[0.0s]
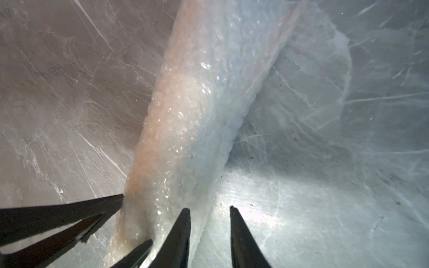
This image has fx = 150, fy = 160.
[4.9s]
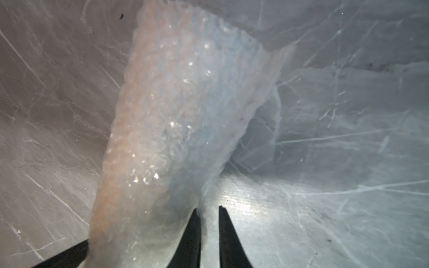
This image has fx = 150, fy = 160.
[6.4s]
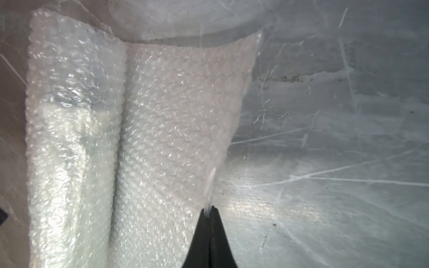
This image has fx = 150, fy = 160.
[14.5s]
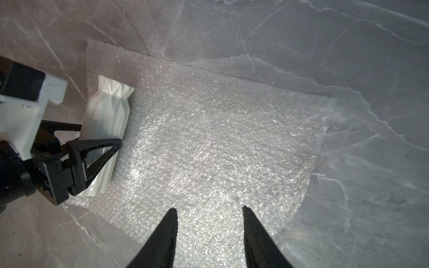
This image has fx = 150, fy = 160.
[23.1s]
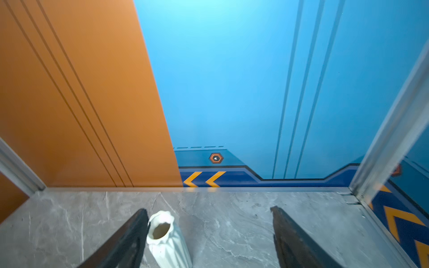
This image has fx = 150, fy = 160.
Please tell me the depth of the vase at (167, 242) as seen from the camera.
The depth is 257 mm.
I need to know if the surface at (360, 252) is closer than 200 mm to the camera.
No.
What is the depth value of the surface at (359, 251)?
It's roughly 352 mm from the lens.
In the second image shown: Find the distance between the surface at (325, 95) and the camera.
103 mm.
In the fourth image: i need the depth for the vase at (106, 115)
Its depth is about 243 mm.
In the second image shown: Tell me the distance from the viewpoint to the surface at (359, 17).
94 mm, roughly.
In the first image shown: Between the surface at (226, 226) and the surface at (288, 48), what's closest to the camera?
The surface at (288, 48) is the nearer one.
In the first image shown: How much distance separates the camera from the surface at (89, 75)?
That's 198 mm.
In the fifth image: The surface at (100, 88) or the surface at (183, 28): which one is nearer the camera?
The surface at (183, 28) is closest.
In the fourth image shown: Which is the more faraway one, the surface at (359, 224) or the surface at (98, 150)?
It's the surface at (98, 150).
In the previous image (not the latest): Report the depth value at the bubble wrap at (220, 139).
Approximately 231 mm.
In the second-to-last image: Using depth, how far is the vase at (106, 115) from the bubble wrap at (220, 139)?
Roughly 187 mm in a straight line.
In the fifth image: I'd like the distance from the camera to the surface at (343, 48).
Estimated at 314 mm.
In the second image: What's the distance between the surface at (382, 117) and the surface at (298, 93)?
53 mm or so.
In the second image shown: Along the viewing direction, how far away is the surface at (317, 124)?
Looks like 107 mm.
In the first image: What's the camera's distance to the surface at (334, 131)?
It's about 122 mm away.
